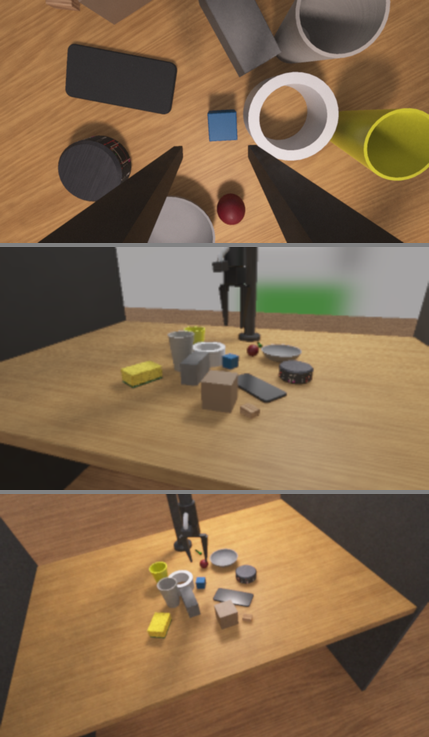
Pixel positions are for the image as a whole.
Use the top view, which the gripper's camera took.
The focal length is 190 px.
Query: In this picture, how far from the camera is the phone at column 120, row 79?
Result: Roughly 24.8 centimeters.
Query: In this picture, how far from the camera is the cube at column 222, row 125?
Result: Around 22.7 centimeters.
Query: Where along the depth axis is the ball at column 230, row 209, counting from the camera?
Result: Roughly 24.2 centimeters from the viewpoint.
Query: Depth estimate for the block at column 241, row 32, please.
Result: About 19.0 centimeters from the camera.
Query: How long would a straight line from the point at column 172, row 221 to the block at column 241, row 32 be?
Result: Roughly 27.5 centimeters.
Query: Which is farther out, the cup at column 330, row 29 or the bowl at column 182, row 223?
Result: My answer is the bowl.
